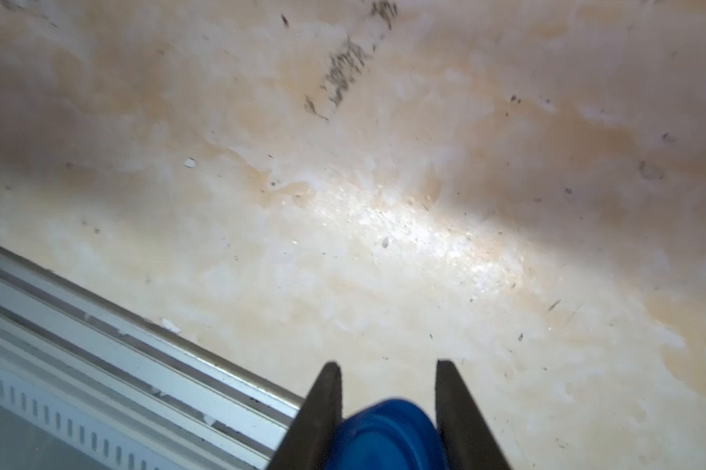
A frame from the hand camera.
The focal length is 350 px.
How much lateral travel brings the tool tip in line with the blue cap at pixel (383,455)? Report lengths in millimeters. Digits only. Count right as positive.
-2

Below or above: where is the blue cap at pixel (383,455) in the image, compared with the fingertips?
below

